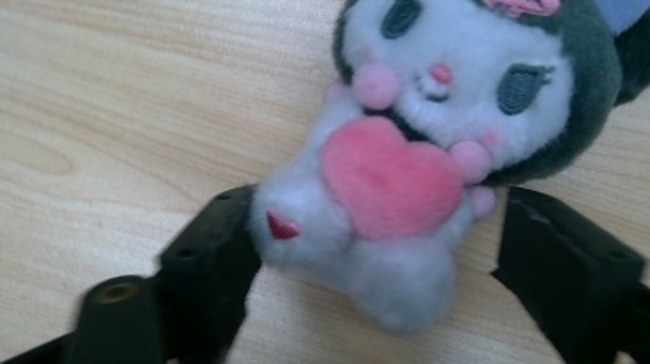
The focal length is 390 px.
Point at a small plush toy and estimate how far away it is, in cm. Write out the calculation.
Position in the image: (490, 68)
Endpoints: (343, 11), (524, 179)
Apparent size = sqrt((524 - 343)^2 + (179 - 11)^2) = 247 px
Actual size ≈ 5.1 cm
Distance from the camera = focal length * actual size / apparent size = 390 * 5.1 / 247 = 8.1 cm
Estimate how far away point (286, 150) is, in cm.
13.1
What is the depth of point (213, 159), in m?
0.131
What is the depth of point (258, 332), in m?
0.132
